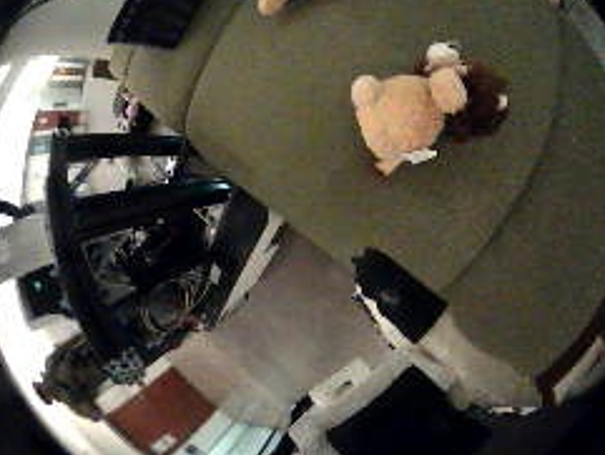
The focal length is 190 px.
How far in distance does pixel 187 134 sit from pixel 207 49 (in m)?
0.185

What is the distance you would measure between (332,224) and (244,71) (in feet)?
0.922

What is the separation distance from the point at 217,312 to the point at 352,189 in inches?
26.84

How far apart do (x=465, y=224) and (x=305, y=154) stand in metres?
0.230

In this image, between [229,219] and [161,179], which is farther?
[161,179]

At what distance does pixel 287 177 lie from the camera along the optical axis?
0.865 ft

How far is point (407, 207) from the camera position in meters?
0.210

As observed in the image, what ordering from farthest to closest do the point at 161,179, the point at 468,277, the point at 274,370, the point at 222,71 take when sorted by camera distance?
the point at 274,370 → the point at 161,179 → the point at 222,71 → the point at 468,277

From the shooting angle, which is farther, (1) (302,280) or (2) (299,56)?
(1) (302,280)

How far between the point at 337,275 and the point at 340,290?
7.8 centimetres

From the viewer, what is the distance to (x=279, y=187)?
27.6 centimetres

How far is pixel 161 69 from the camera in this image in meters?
0.300

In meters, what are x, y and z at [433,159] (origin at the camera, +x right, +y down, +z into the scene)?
(0.152, -0.074, 0.179)

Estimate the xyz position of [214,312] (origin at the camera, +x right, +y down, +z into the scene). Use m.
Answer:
(-0.332, 0.332, 0.659)

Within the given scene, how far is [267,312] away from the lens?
1049mm

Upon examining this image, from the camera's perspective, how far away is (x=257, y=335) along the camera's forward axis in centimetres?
116.6

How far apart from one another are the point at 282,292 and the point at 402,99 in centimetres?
96.7

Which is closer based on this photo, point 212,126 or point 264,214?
point 212,126

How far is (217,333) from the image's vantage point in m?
1.387

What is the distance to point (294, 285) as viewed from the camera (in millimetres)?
908

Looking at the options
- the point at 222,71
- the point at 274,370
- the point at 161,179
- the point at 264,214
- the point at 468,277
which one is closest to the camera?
the point at 468,277

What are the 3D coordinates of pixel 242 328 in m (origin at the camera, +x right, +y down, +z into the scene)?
(-0.413, 0.701, 1.208)

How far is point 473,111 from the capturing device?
90mm
